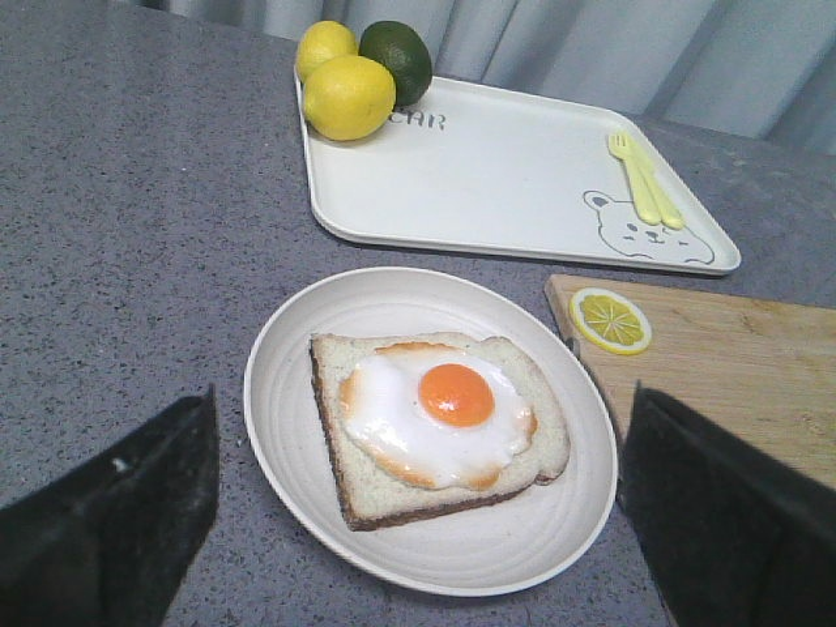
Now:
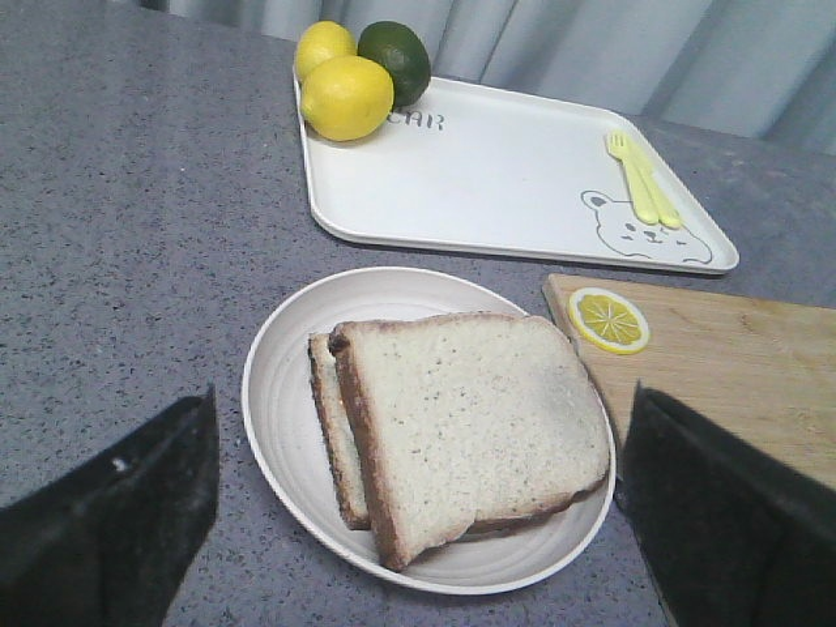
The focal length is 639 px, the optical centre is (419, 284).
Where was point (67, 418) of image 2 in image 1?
[68, 419]
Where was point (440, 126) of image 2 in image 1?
[442, 125]
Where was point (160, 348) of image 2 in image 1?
[161, 348]
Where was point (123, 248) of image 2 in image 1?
[124, 248]
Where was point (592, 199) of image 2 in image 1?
[594, 199]
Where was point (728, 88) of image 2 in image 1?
[729, 88]
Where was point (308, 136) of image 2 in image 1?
[310, 136]
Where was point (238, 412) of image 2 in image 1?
[240, 412]
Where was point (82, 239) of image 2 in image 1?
[84, 239]
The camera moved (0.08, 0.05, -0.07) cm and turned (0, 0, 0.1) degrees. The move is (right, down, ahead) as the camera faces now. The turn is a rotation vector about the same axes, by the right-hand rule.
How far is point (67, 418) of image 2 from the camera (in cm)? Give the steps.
Same point in image 1: (68, 419)
Lens distortion: small
Corrected for the turn = (68, 419) rotated by (0, 0, -0.1) degrees = (68, 420)
Disparity in y = 420 − 418 = 2 px, too small to triangulate
Estimated depth ≈ 29.8 cm
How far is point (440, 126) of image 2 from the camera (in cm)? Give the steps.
Same point in image 1: (442, 125)
Lens distortion: small
Corrected for the turn = (442, 125) rotated by (0, 0, -0.1) degrees = (442, 125)
Disparity in x = 442 − 440 = 2 px, too small to triangulate
Estimated depth ≈ 61.4 cm
